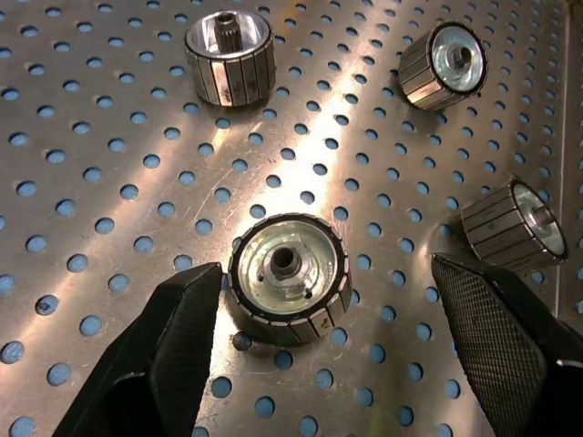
<question>Let me know the depth of pixel (234,197). (Unit: inches) Number only.</question>
<answer>5.9</answer>
<question>Let me know the depth of pixel (189,408). (Unit: inches) Number only.</question>
<answer>2.9</answer>
<question>Let me know the depth of pixel (105,376). (Unit: inches) Number only.</question>
<answer>2.4</answer>
<question>Let me know the depth of pixel (347,413). (Unit: inches) Number only.</question>
<answer>4.6</answer>
<question>Let me know the depth of pixel (243,86). (Unit: inches) Number only.</question>
<answer>6.3</answer>
<question>Let me know the depth of pixel (140,145). (Unit: inches) Number only.</question>
<answer>6.0</answer>
<question>Q: distance between pixel (189,408) and pixel (347,413) in inches? Number only.</question>
<answer>2.5</answer>
